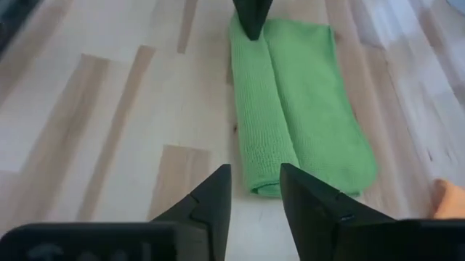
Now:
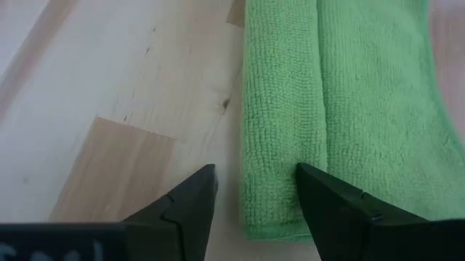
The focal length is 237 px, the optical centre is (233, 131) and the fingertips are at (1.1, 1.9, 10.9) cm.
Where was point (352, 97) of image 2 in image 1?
[300, 115]
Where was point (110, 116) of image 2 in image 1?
[173, 144]
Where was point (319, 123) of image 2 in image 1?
[284, 132]
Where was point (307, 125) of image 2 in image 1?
[278, 133]
